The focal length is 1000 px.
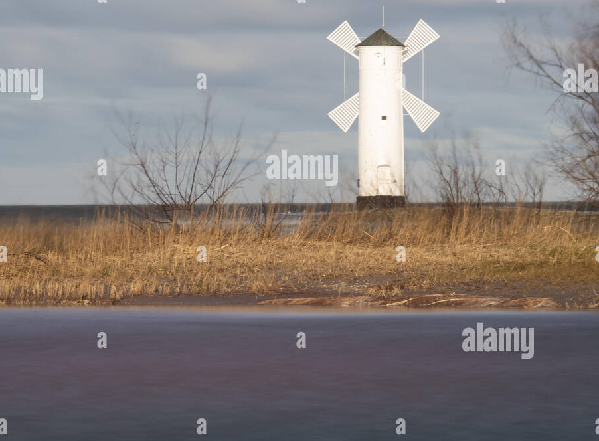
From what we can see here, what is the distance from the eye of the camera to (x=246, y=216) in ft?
65.2

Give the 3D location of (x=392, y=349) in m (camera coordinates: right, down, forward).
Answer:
(0.86, 1.19, 9.23)

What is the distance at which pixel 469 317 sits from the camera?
11.4m

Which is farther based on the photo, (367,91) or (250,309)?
(367,91)

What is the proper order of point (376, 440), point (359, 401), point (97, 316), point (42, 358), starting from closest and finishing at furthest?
1. point (376, 440)
2. point (359, 401)
3. point (42, 358)
4. point (97, 316)

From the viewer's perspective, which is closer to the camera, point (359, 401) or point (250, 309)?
point (359, 401)

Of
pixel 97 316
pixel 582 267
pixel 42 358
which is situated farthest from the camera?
pixel 582 267

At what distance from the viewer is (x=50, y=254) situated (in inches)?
689

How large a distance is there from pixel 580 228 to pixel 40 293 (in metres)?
12.8

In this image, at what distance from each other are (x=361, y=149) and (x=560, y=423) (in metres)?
28.7

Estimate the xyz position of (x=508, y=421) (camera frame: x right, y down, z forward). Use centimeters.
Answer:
(133, 128, 640)

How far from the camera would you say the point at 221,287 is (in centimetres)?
1432

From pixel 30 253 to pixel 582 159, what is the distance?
1237cm

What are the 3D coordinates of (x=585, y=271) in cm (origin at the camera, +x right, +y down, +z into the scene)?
(439, 79, 1532)

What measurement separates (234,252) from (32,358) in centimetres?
932

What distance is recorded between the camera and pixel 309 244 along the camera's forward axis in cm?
1948

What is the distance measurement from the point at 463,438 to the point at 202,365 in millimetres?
3046

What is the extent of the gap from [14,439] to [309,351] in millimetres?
3743

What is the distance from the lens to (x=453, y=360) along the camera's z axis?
867 centimetres

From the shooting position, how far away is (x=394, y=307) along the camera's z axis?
1257 centimetres

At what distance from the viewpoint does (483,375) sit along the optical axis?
8.06 metres

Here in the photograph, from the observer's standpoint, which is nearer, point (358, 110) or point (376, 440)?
point (376, 440)

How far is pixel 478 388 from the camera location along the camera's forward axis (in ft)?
24.8
